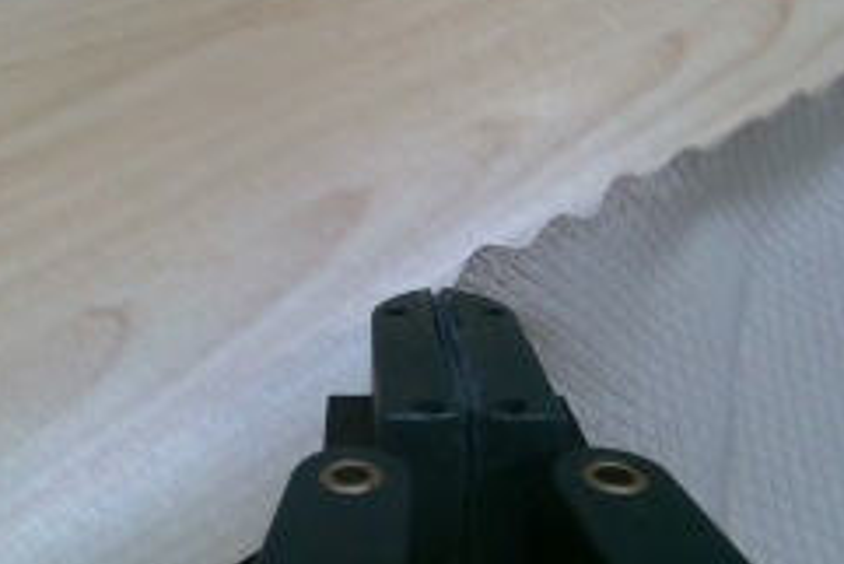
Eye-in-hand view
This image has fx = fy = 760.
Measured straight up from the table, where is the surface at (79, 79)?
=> The surface at (79, 79) is 0.0 in above the table.
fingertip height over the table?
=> To bring its tips level with the table, the hand must descend 0.8 in.
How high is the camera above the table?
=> The lens's height over the table is 4.9 in.
